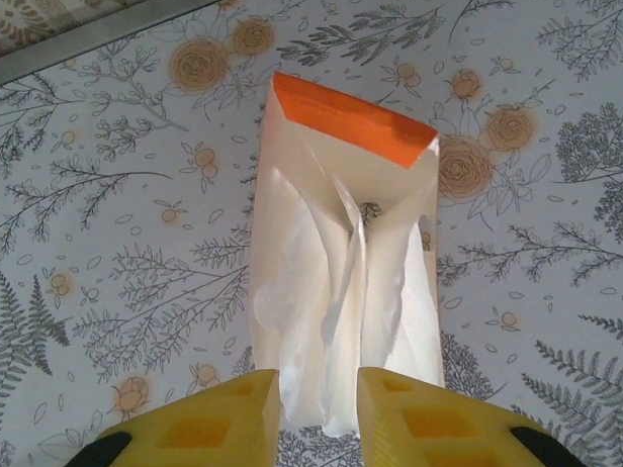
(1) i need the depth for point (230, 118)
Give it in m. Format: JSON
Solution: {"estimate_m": 0.255}
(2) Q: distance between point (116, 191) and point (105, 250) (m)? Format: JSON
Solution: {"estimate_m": 0.038}
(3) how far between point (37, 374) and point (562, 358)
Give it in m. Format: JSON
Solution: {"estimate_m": 0.304}
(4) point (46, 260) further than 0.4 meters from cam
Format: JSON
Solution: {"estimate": false}
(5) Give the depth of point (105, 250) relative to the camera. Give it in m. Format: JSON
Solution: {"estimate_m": 0.244}
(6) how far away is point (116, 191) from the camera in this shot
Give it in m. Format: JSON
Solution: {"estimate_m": 0.250}
